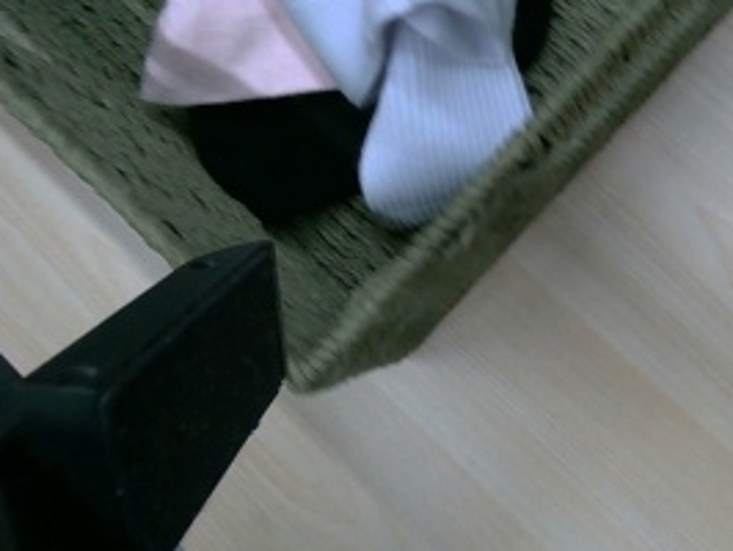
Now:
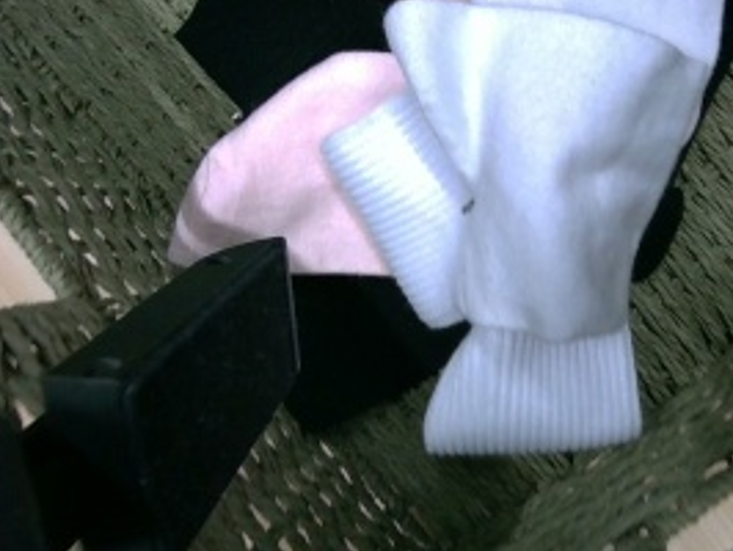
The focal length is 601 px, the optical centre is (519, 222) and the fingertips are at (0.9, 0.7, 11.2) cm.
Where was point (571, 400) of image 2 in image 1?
[475, 121]
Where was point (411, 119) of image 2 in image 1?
out of view
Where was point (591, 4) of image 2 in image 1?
out of view
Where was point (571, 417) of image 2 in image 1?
[476, 135]
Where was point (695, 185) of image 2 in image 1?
out of view
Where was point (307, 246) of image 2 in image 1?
[255, 74]
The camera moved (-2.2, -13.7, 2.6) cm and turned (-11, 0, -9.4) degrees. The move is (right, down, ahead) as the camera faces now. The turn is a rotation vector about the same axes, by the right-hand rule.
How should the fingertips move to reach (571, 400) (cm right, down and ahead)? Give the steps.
In image 1: (475, 121)
Lens distortion: small
With the camera's turn undone = (475, 121) rotated by (11, 0, 9.4) degrees = (500, -9)
Disparity in y = -9 − 400 = -409 px
Pixels from centre = -9 − 222 = -231 px
Depth = (focal length × move down − pixels from centre × move ahead) ÷ disparity = (601 × (-13.7) − (-231) × 2.6) ÷ (-409) = (-8233.7 − (-600.6)) ÷ (-409) = -7633.1 ÷ (-409) = 18.7 cm
Right of the camera = (x − centre x) × depth ÷ focal length = (571 − 519) × 18.7 ÷ 601 = 1.6 cm
Down from the camera = (y − centre y) × depth ÷ focal length = (400 − 222) × 18.7 ÷ 601 = 5.5 cm
Offset = (right, down, depth) − fingertips = (1.6, 5.5, 18.7) − (0.9, 0.7, 11.2) = (0.7, 4.8, 7.5) cm
Between the fingers? no
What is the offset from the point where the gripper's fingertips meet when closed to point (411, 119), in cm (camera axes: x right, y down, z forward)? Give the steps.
In image 1: out of view, so can't triangulate
Depth ≈ 19.2 cm
Right of the camera = (x − centre x) × depth ÷ focal length = (411 − 519) × 19.2 ÷ 601 = -3.5 cm
Down from the camera = (y − centre y) × depth ÷ focal length = (119 − 222) × 19.2 ÷ 601 = -3.3 cm
Offset = (right, down, depth) − fingertips = (-3.5, -3.3, 19.2) − (0.9, 0.7, 11.2) = (-4.4, -4.0, 8.0) cm
Between the fingers? no
